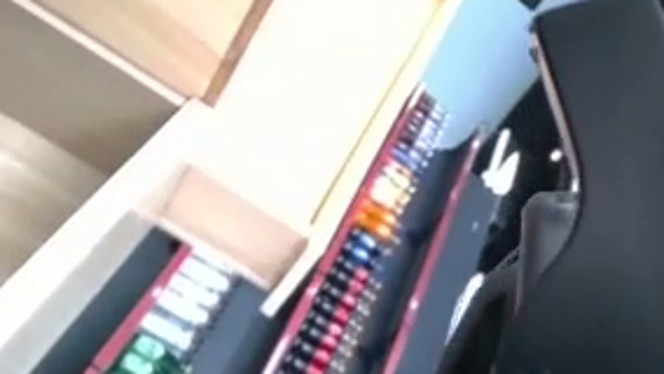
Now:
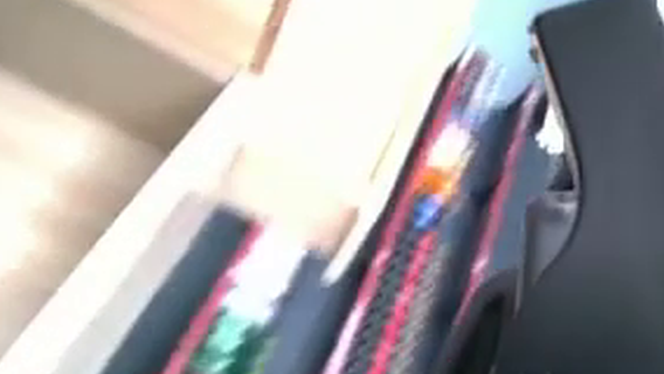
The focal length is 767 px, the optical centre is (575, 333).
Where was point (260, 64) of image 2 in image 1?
[214, 96]
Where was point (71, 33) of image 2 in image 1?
[16, 44]
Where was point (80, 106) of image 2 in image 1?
[17, 117]
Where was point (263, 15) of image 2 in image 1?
[222, 45]
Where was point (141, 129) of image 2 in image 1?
[81, 151]
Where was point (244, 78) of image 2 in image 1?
[195, 108]
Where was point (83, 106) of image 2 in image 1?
[19, 118]
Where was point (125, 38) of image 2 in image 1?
[74, 54]
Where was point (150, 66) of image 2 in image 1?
[98, 85]
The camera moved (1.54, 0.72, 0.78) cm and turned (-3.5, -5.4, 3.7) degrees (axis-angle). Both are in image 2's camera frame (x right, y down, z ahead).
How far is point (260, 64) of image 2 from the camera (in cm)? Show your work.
In image 1: (214, 96)
Lens distortion: small
Corrected for the turn = (214, 96) rotated by (3.5, 5.4, -3.7) degrees = (277, 75)
Shift in x = 277 - 260 = 17 px
Pixels from centre = 277 - 575 = -298 px
Depth = (focal length * move right - pixels from centre * move ahead) / shift = (767 * 1.54 - (-298) * 0.78) / 17 = (1181.18 - (-232.44)) / 17 = 1413.62 / 17 = 83.2 cm
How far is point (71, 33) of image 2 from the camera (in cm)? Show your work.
In image 1: (16, 44)
Lens distortion: small
Corrected for the turn = (16, 44) rotated by (3.5, 5.4, -3.7) degrees = (91, 43)
Shift in x = 91 - 71 = 20 px
Pixels from centre = 91 - 575 = -484 px
Depth = (focal length * move right - pixels from centre * move ahead) / shift = (767 * 1.54 - (-484) * 0.78) / 20 = (1181.18 - (-377.52)) / 20 = 1558.7 / 20 = 77.9 cm
